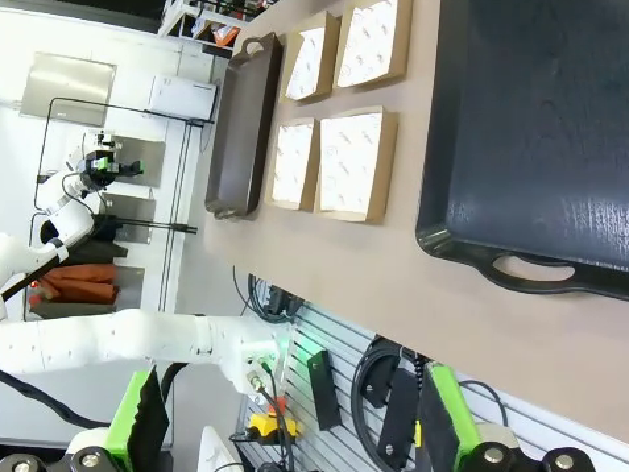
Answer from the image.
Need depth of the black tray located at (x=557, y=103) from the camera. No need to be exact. ~386 mm
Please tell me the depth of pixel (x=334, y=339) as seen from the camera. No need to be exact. ~920 mm
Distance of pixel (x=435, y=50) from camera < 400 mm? nope
